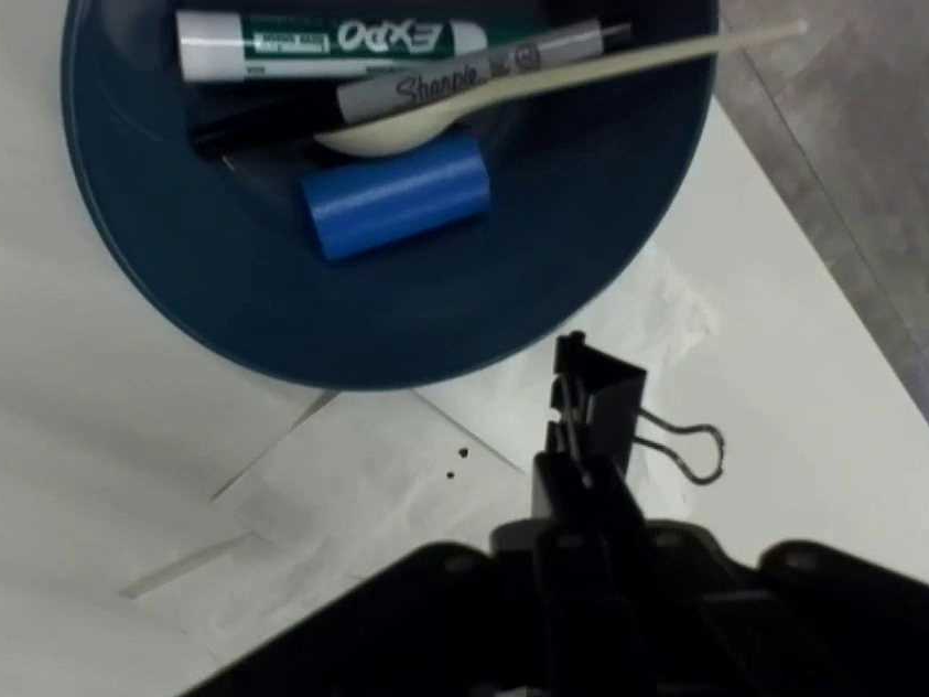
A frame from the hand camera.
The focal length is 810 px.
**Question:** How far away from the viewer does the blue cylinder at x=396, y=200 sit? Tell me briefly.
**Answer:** That's 271 millimetres.

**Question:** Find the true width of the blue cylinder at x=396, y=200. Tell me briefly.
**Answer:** Roughly 27 millimetres.

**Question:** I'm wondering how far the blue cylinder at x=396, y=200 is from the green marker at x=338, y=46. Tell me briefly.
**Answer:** That's roughly 51 millimetres.

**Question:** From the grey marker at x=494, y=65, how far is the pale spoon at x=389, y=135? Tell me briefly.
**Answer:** Just about 38 millimetres.

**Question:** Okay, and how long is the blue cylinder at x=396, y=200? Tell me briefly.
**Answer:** My estimate is 61 millimetres.

